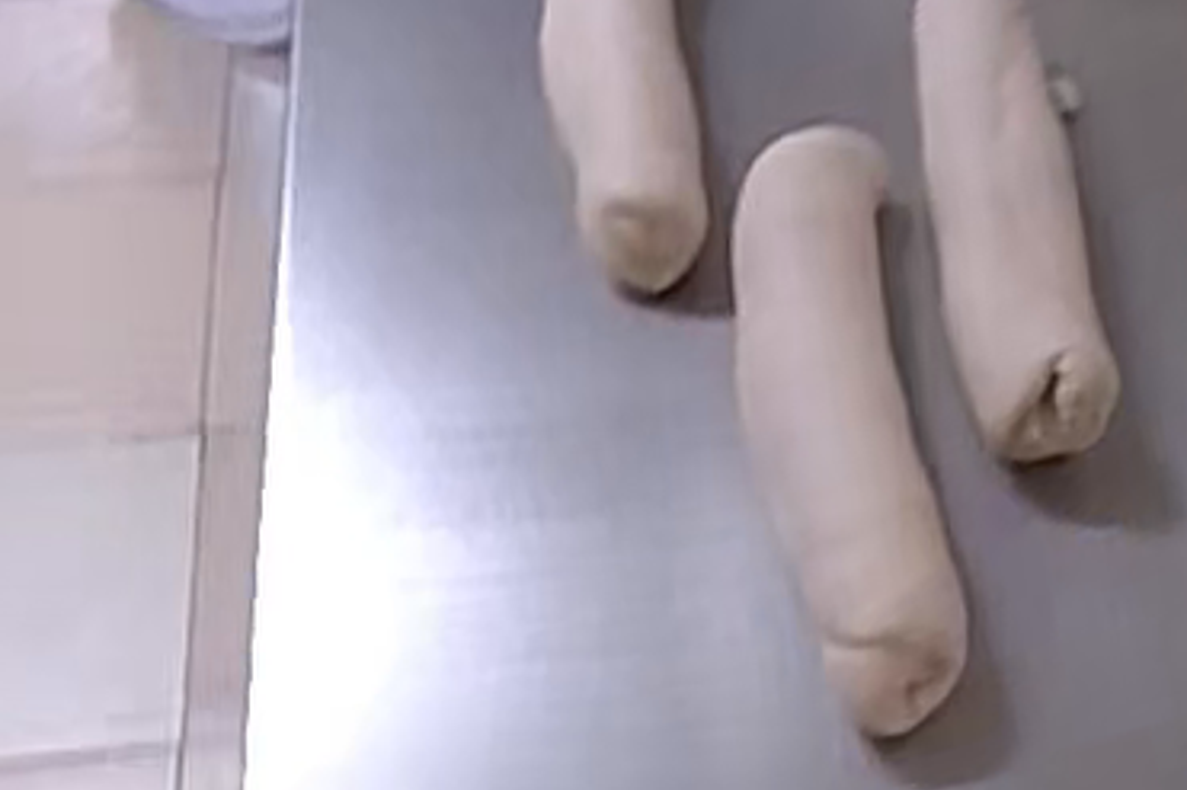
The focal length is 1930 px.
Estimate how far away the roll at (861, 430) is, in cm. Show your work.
Edge pixels: (781, 135), (896, 741)
Physical size ≈ 19.3 cm
Apparent size = √((896 − 781)² + (741 − 135)²) = 617 px
Depth = focal length × physical size / apparent size = 1930 × 19.3 / 617 = 60.4 cm
